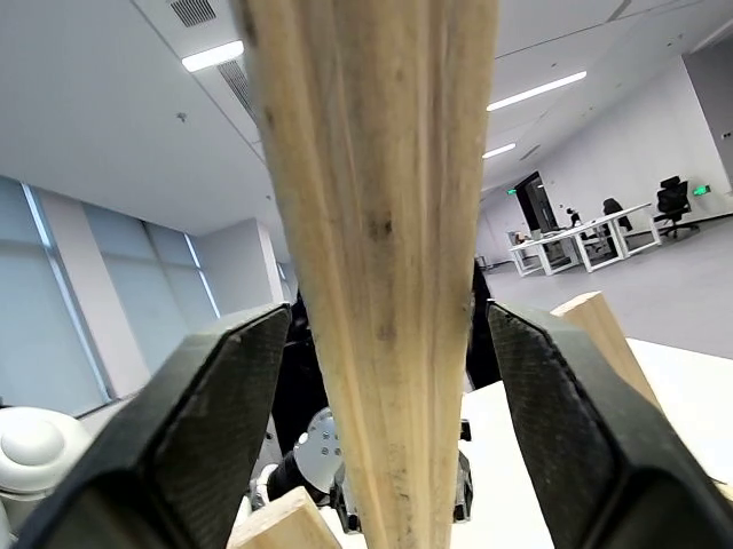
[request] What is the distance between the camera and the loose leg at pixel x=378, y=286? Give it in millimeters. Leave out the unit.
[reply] 77
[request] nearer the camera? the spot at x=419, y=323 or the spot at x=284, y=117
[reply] spot at x=284, y=117
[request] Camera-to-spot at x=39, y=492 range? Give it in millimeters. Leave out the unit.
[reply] 226
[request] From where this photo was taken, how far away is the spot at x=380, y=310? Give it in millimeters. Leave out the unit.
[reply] 80
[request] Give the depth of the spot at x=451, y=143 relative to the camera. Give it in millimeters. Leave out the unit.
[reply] 65
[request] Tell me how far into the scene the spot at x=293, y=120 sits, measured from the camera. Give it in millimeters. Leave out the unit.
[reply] 62
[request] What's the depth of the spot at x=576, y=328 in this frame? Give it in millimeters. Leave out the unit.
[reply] 76
